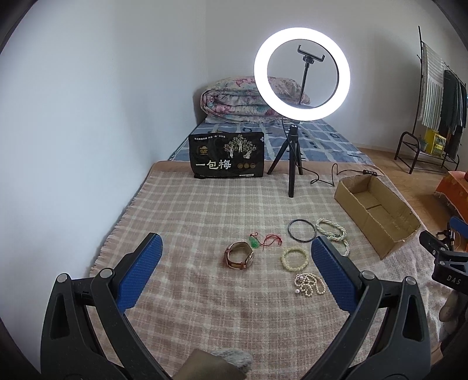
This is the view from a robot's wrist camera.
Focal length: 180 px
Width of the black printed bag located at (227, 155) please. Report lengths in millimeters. 145 millimeters
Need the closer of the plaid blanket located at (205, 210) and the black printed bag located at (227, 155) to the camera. the plaid blanket
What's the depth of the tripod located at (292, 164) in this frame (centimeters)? 49.7 centimeters
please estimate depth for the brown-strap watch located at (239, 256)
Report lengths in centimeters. 34.7 centimeters
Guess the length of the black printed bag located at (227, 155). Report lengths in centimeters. 23.4 centimeters
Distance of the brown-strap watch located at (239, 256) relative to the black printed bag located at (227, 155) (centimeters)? 31.7 centimeters
